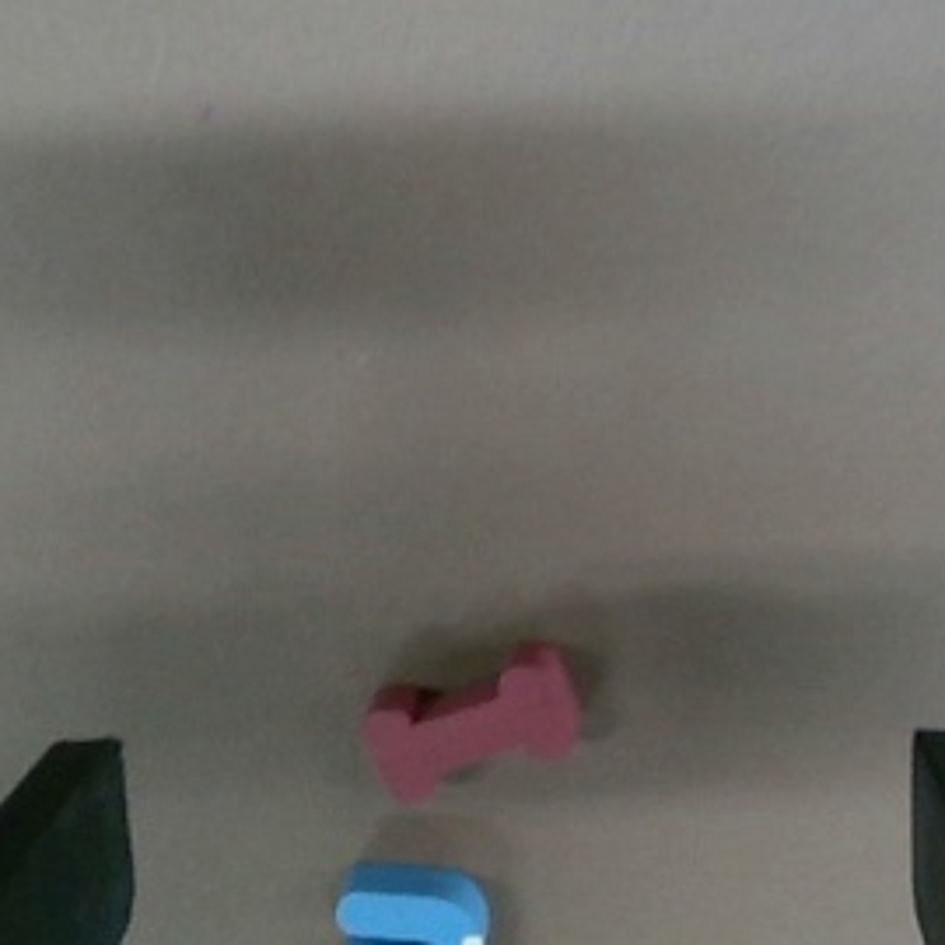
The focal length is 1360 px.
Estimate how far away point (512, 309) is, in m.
0.202
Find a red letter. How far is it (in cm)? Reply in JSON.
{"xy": [474, 722], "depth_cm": 20.9}
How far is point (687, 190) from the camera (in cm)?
19.7
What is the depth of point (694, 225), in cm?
19.8
